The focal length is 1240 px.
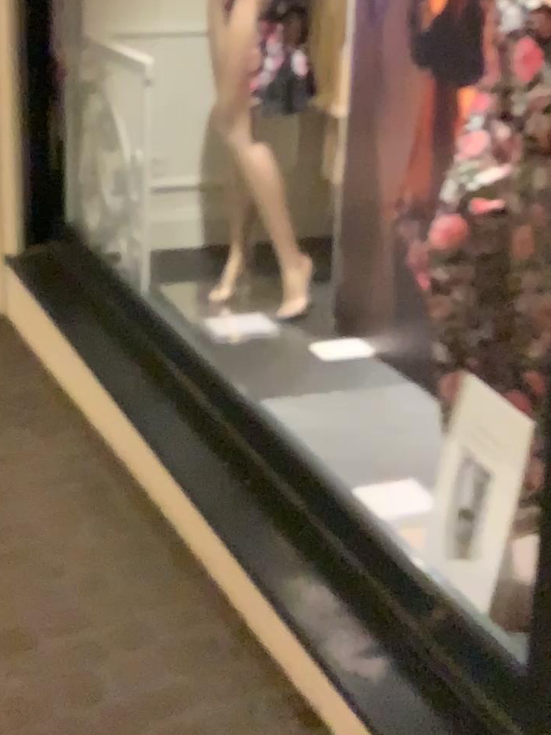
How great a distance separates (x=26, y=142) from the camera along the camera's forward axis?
4.38 meters

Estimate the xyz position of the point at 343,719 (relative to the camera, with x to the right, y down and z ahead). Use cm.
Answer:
(11, 59, 219)

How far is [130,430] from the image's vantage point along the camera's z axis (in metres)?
3.30

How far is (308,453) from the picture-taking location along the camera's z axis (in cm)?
286

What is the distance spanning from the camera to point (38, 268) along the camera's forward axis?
4.35 m

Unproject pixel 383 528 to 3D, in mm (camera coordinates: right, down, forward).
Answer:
(201, 298, 2410)

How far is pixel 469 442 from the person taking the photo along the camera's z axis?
2439mm

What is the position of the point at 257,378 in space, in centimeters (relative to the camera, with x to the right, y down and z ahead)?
(-5, 3, 344)

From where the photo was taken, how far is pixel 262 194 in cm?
388

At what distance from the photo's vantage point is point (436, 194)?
241 centimetres

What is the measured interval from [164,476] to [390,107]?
1203mm

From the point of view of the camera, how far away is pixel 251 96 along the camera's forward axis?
12.3ft

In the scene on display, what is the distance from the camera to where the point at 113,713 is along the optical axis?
228 centimetres
